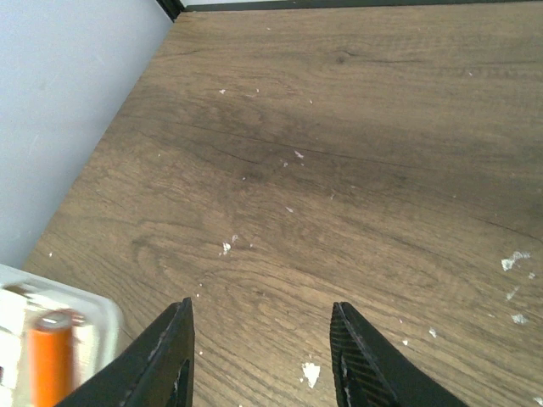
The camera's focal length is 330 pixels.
The picture puts pixel x=497, y=359 at a depth of 9.8in.
In this photo, of pixel x=535, y=178 and pixel x=32, y=264, the one closer to the camera is pixel x=535, y=178.
The vector from pixel x=497, y=359 to pixel x=535, y=178 has a length of 6.2in.
In the real scene, pixel x=361, y=94 and pixel x=32, y=264 are separated by 21.8in, point to point.
Pixel x=457, y=203 is at a depth of 12.0in.
In camera coordinates, pixel x=361, y=94 has a depth of 15.6in.
